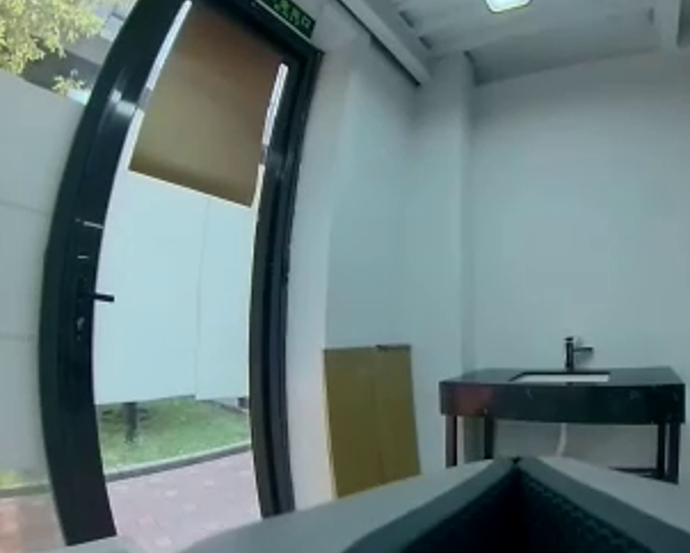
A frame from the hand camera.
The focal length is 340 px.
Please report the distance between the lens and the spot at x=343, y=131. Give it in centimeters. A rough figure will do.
175 cm.

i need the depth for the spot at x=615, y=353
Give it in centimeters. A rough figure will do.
132 cm.

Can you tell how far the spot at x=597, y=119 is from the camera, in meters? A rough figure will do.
1.50 m.

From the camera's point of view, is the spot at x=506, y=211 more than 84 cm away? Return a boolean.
True

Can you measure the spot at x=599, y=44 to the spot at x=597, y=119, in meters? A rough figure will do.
0.60 m.

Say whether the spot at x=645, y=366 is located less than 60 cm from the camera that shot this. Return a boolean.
False

